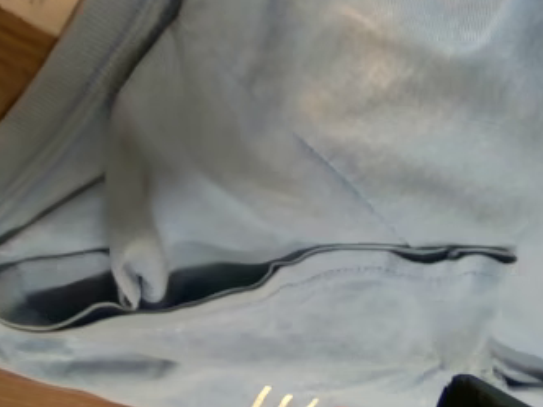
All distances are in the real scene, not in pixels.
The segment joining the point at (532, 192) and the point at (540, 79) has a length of 46 mm.
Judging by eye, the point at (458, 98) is 188 mm from the camera.
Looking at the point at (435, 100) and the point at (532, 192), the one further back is the point at (532, 192).
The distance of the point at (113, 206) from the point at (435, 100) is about 114 mm.
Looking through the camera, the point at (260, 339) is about 222 mm away.
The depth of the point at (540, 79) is 195 mm.
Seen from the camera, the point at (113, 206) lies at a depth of 176 mm.
